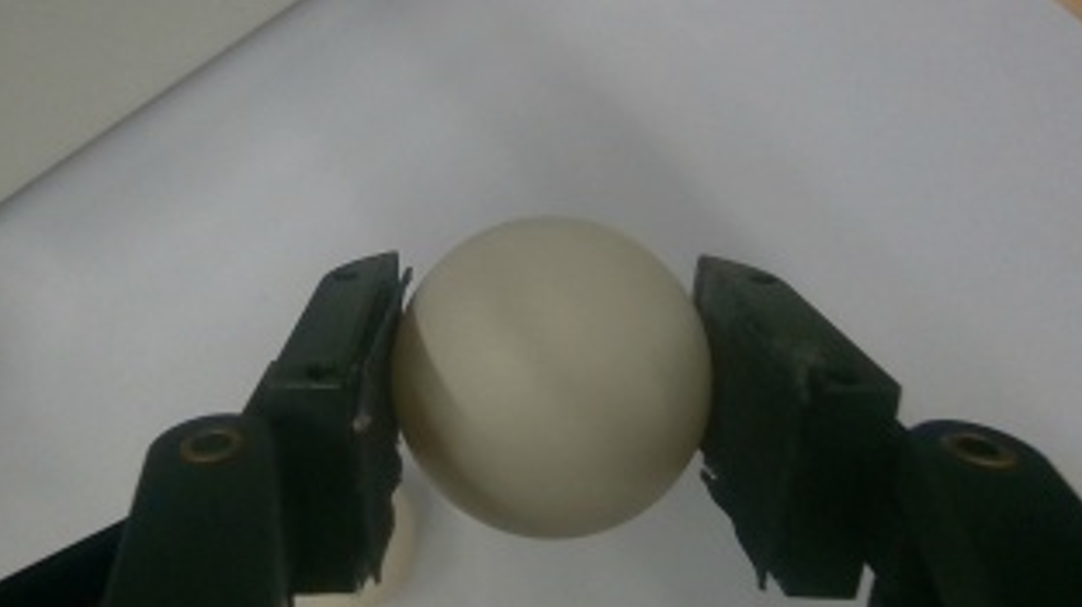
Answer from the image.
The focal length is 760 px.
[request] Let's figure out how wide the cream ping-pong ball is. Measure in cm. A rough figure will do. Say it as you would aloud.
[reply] four centimetres
